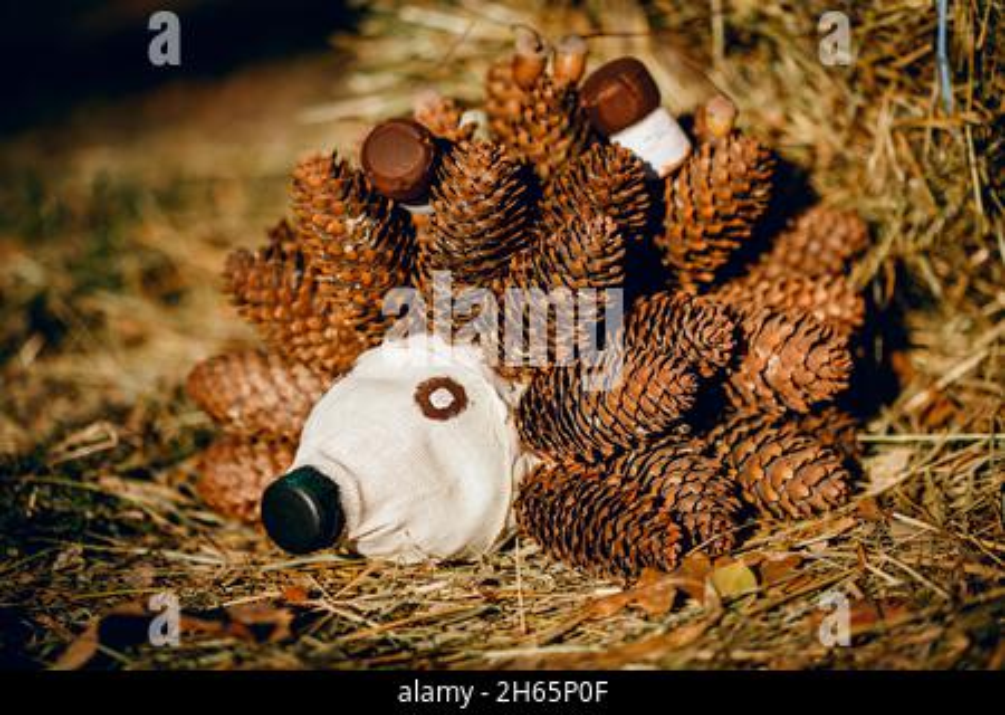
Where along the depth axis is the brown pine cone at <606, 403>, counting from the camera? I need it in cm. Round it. approximately 56 cm
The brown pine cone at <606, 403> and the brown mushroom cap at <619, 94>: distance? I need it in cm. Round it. approximately 14 cm
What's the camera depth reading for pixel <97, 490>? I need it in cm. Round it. approximately 66 cm
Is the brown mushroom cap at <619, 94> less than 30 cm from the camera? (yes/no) no
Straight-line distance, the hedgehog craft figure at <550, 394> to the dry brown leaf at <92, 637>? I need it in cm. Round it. approximately 20 cm
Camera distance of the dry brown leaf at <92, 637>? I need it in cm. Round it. approximately 53 cm
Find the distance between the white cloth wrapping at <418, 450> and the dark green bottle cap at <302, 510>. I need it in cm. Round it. approximately 5 cm
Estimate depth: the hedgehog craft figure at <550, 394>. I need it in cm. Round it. approximately 57 cm
